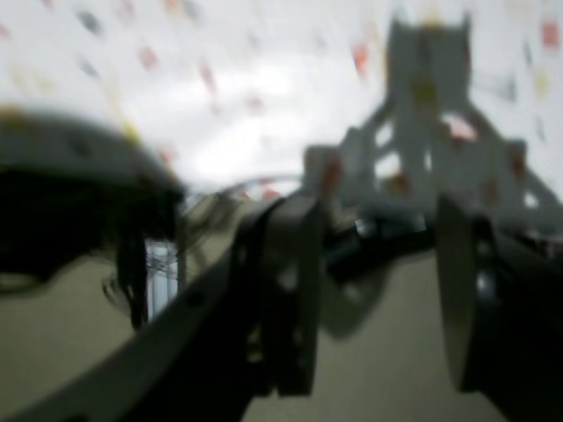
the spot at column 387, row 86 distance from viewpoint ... 23 centimetres
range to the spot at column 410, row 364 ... 114 centimetres
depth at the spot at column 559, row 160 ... 22 centimetres
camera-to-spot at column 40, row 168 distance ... 26 centimetres
